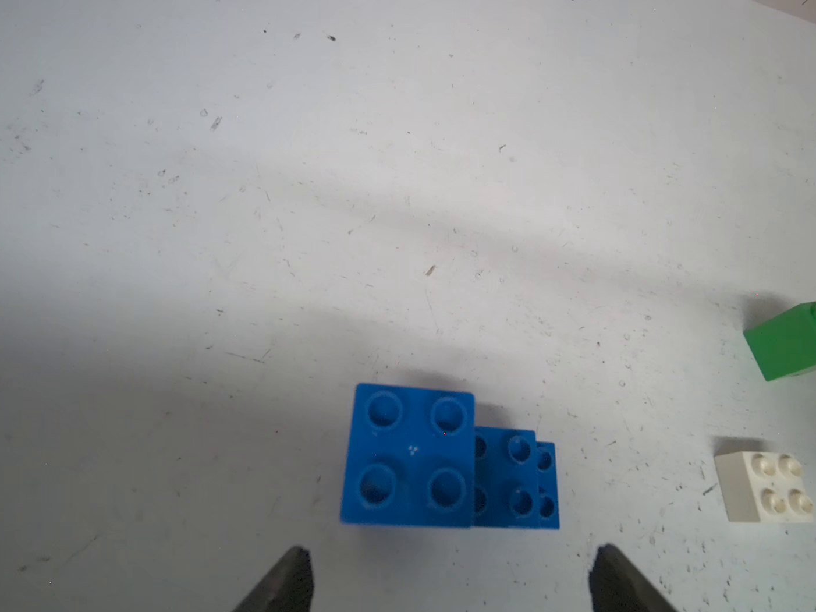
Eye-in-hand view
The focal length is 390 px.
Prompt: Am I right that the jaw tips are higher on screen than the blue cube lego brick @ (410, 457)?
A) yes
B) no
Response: B

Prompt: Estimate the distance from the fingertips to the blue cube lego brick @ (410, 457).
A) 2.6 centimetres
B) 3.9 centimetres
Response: A

